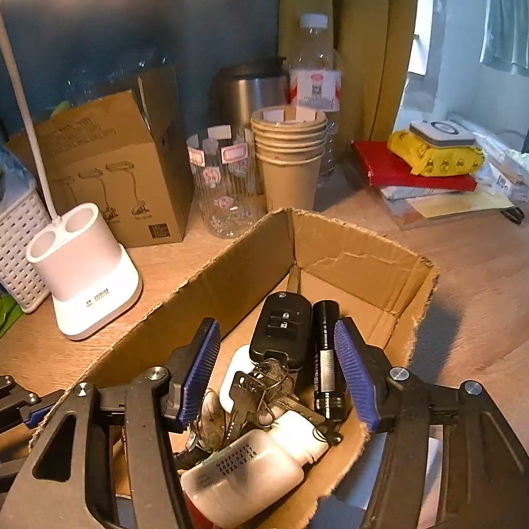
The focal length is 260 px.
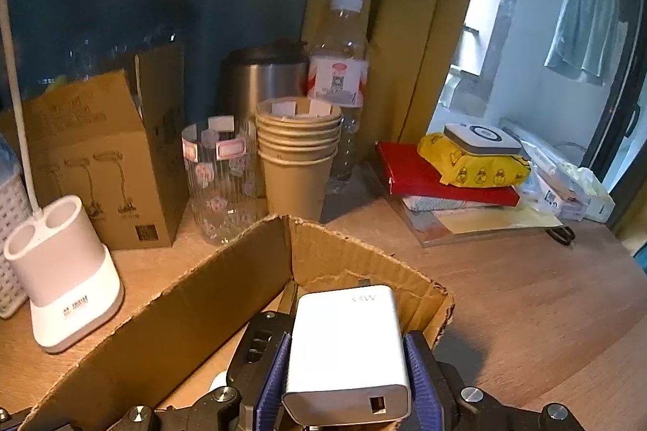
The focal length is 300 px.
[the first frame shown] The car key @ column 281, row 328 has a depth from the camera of 6.5 in.
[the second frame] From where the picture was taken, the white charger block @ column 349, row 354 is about 4.1 in away.
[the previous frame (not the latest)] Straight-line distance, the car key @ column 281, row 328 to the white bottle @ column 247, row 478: 3.8 in.
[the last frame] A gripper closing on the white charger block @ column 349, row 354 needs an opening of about 1.7 in.
